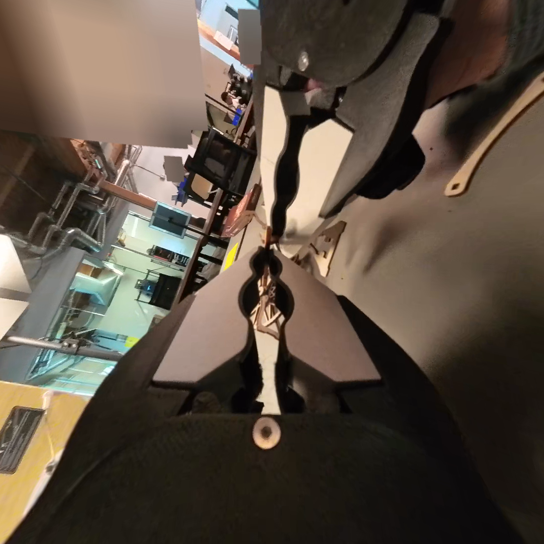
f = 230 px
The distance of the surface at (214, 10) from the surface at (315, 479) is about 753 cm.
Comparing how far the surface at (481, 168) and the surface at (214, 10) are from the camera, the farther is the surface at (214, 10).
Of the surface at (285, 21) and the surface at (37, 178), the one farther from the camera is the surface at (37, 178).
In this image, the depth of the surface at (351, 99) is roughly 9 cm.
